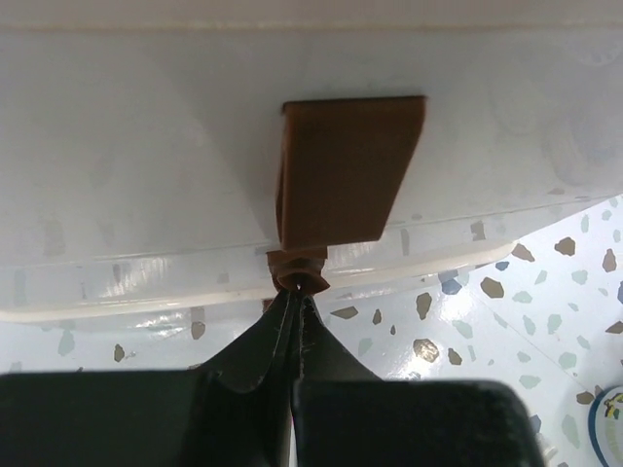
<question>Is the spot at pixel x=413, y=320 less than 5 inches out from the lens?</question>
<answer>no</answer>
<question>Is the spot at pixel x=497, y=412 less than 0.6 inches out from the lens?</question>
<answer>no</answer>
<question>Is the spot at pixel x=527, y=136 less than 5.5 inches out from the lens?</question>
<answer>yes</answer>
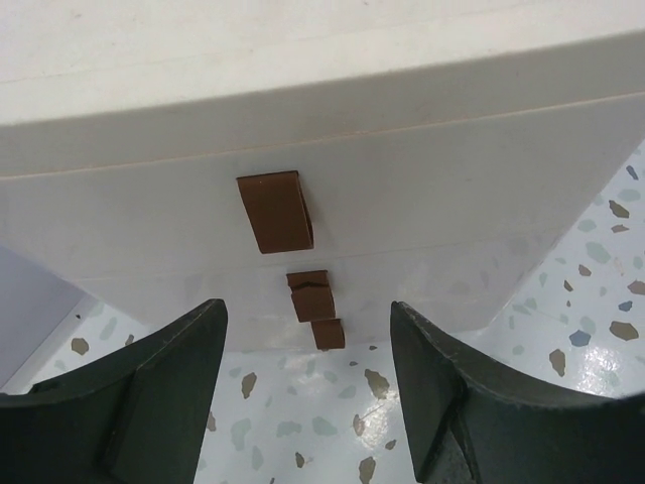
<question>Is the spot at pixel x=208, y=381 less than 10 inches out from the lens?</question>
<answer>yes</answer>
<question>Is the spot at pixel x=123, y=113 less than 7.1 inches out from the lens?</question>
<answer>yes</answer>
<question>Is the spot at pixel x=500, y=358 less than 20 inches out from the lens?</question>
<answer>yes</answer>
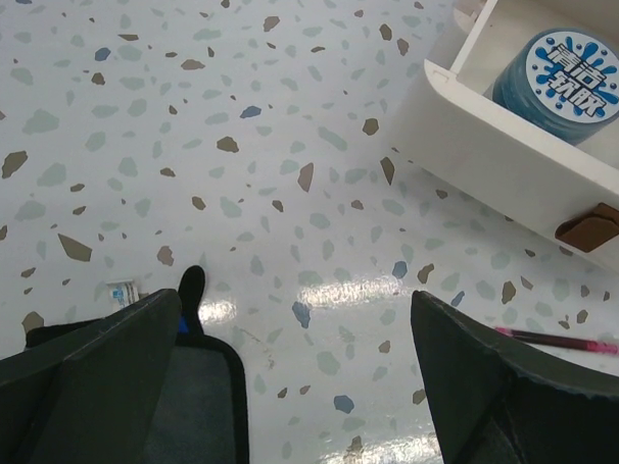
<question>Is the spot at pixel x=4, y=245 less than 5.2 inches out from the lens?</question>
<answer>no</answer>
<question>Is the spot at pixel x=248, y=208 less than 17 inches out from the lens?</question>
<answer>yes</answer>
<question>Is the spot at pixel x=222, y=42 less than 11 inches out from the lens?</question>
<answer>no</answer>
